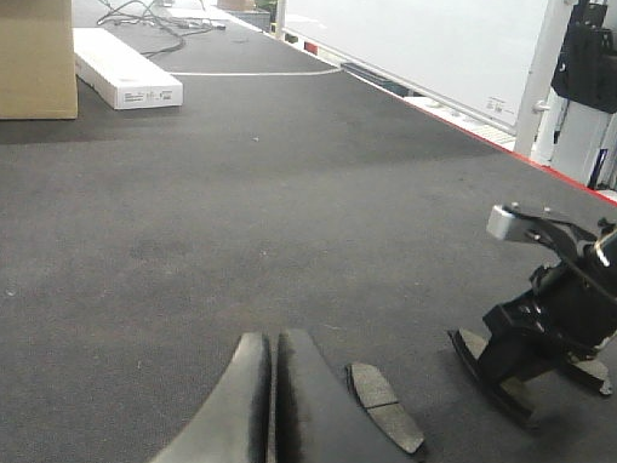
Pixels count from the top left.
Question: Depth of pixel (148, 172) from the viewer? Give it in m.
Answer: 0.887m.

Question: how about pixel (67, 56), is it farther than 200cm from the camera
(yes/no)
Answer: No.

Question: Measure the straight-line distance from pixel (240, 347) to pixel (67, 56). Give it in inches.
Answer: 40.4in.

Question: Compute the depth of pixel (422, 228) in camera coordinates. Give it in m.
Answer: 0.824m.

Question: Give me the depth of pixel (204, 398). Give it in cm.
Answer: 48.7cm.

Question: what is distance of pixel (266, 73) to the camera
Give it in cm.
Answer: 157.2cm.

